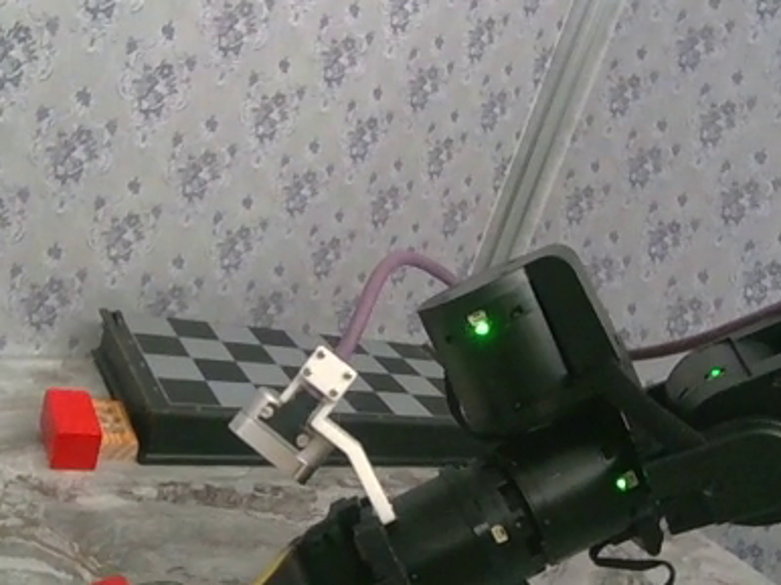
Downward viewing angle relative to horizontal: 15°
